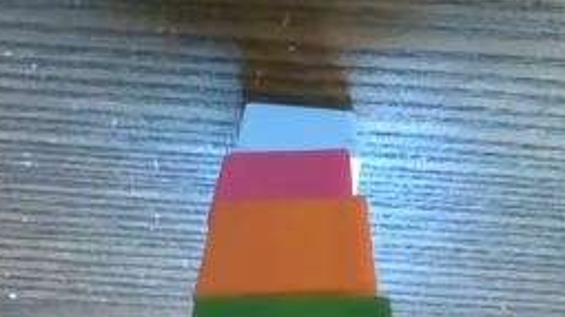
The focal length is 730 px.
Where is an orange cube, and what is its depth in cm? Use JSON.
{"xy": [286, 244], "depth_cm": 10.5}
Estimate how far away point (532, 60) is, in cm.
16.5
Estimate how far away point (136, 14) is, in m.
0.16
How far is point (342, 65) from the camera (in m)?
0.17
